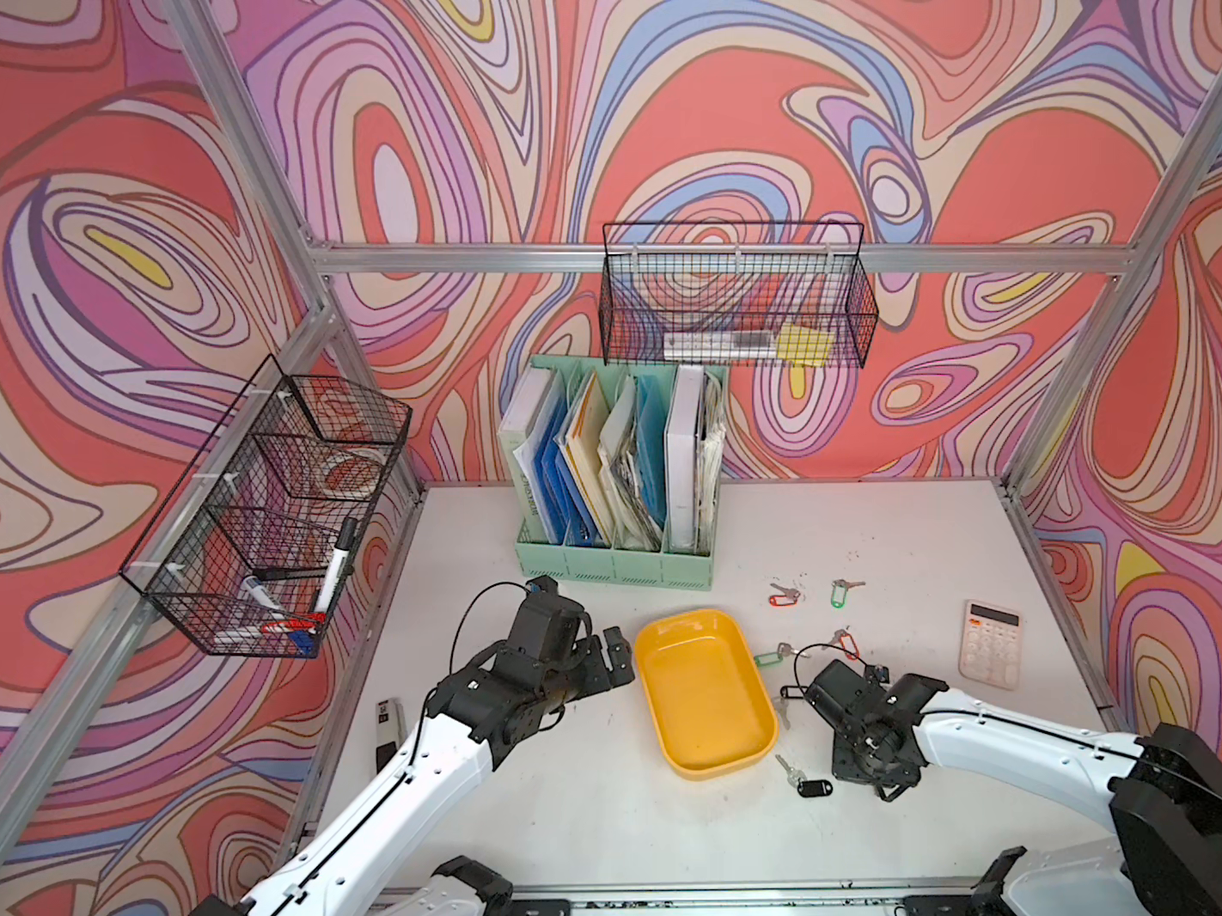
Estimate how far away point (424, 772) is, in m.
0.493
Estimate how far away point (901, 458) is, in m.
1.240
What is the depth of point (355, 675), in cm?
103.7
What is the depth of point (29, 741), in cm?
52.5
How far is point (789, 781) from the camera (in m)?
0.867
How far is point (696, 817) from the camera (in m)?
0.839
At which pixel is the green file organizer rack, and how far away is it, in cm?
(536, 557), 104.7 cm
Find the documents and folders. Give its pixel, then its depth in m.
(603, 461), 0.946 m
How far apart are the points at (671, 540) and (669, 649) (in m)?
0.203
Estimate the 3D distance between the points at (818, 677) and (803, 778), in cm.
23.5
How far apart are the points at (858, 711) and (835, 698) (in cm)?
2.9
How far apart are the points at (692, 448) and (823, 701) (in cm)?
41.5
